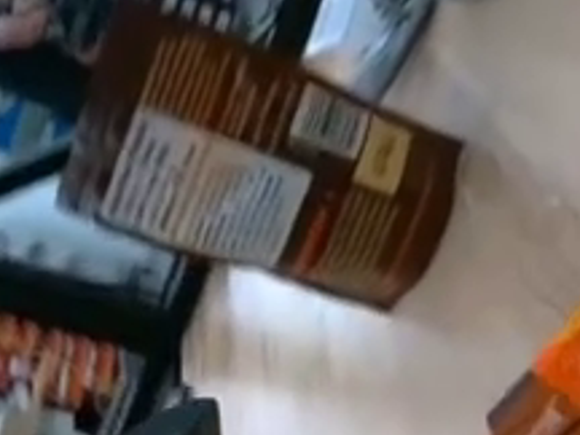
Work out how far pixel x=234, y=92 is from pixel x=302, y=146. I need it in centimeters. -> 2.5 centimeters.
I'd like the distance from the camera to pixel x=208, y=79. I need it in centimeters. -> 26.2 centimeters.
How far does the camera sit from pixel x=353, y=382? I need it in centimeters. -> 26.4 centimeters.
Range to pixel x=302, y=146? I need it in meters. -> 0.262 meters.
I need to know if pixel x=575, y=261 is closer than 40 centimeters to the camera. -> Yep.
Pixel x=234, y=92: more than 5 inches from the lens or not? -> Yep.
